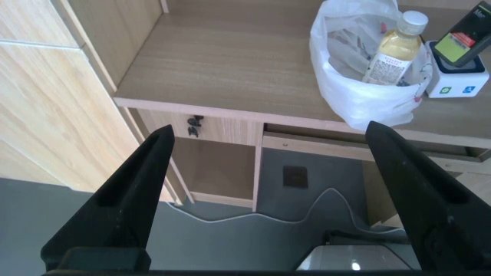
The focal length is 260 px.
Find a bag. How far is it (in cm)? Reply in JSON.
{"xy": [351, 21], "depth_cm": 60.8}
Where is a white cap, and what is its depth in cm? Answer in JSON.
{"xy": [413, 20], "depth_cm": 38.2}
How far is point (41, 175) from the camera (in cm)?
99.4
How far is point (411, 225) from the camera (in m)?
0.10
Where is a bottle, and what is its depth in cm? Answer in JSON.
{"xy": [397, 50], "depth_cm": 41.0}
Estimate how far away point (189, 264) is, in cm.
99.4
